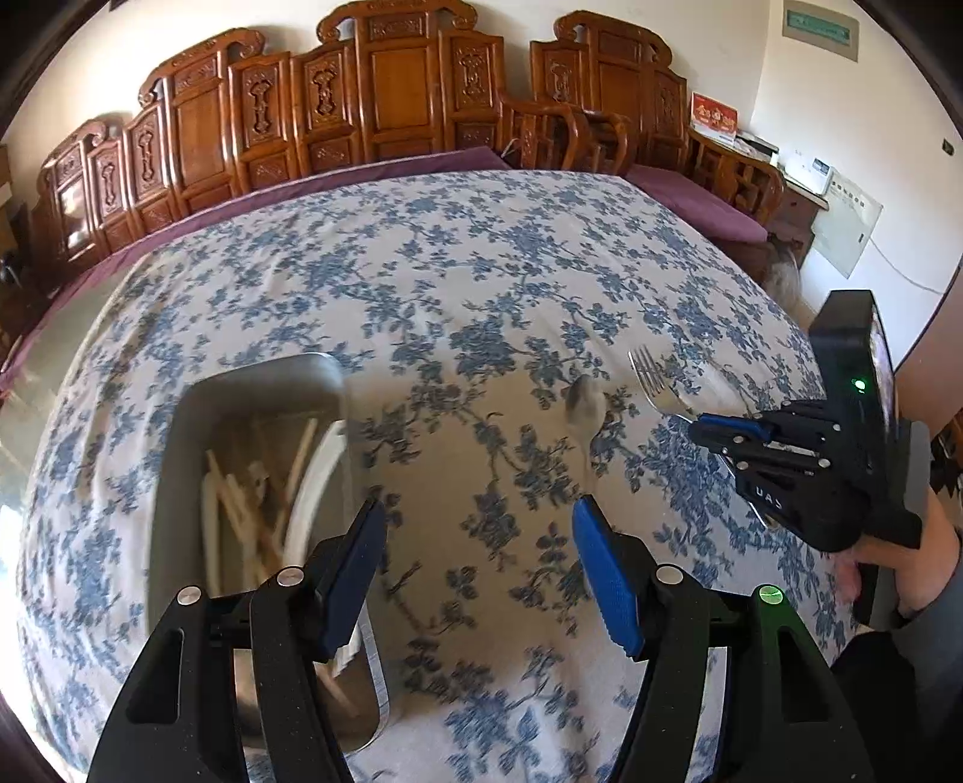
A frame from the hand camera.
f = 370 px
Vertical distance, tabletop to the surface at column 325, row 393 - 0.9 in.
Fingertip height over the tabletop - 2.9 in.
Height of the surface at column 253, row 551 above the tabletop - 0.6 in.
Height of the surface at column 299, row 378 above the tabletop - 1.5 in.
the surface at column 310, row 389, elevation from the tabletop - 1.0 in.
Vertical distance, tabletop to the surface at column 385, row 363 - 0.0 in.
